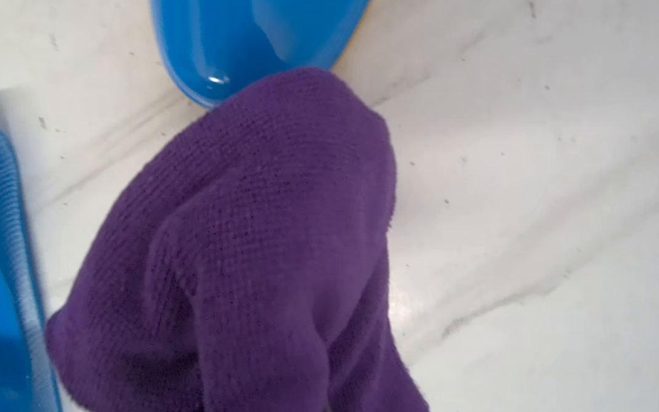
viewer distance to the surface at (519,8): 161 mm.
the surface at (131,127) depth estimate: 158 mm.
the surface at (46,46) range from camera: 148 mm.
